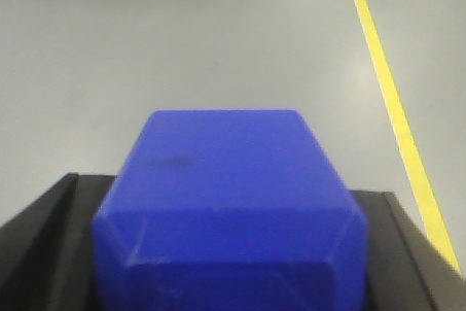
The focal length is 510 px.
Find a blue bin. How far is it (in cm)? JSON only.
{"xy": [230, 229], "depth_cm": 8.6}
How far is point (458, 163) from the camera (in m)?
1.540
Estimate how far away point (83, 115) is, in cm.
169.7
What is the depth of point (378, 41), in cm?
205.3
